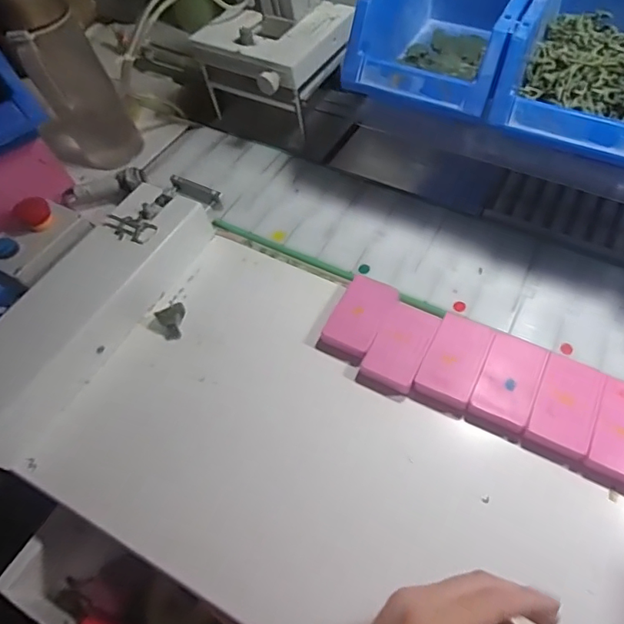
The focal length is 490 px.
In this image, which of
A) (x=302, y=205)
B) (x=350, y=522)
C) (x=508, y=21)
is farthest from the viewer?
(x=302, y=205)

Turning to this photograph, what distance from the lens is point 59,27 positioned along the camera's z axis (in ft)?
1.598

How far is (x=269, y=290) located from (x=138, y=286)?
0.111 m

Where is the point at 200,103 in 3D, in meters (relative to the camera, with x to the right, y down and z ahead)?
(-0.129, -0.252, 0.601)

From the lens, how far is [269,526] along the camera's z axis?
0.460 meters

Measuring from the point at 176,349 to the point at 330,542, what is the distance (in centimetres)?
21.8

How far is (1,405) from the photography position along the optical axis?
404 millimetres

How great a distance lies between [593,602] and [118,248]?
0.452 meters

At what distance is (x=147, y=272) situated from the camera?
0.460 metres

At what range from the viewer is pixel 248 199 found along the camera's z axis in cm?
52.3

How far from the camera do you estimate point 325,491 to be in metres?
0.457

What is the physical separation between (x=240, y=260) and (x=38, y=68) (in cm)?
25.5

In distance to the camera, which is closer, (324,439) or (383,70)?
(383,70)

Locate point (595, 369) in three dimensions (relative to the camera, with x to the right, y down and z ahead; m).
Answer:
(0.220, 0.044, 0.353)

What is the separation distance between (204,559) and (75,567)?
103mm

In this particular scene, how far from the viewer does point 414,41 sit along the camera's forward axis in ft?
1.499

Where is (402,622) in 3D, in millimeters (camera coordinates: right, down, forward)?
(45, 145, 237)

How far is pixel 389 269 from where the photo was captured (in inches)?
17.68

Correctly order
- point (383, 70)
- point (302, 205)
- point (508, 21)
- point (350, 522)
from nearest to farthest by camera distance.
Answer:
point (508, 21) → point (383, 70) → point (350, 522) → point (302, 205)

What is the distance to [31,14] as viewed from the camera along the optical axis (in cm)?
46.5

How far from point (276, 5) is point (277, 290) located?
0.982 feet

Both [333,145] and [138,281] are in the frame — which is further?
[333,145]
